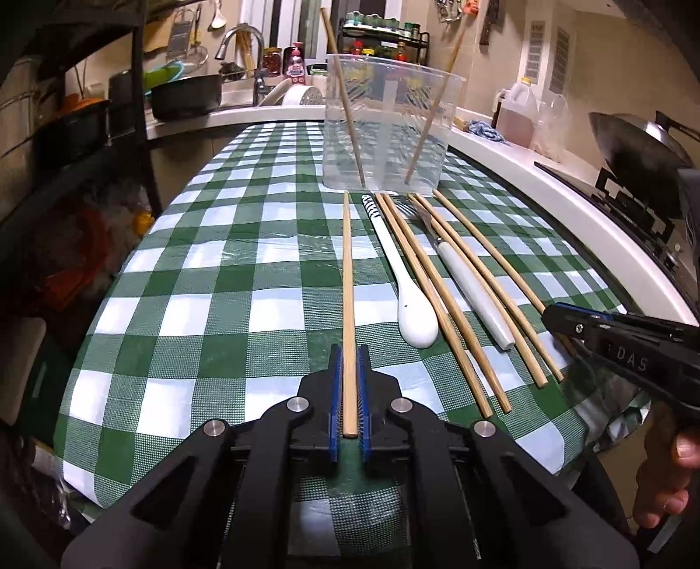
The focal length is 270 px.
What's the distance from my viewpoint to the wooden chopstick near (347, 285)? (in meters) 0.168 meters
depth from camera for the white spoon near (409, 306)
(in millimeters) 147 millimeters
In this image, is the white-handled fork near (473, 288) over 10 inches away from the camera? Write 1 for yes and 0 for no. 0
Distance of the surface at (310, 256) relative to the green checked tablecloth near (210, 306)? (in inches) 3.1 inches
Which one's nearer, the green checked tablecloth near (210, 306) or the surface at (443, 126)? the green checked tablecloth near (210, 306)
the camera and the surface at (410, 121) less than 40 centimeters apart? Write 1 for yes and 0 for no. 1
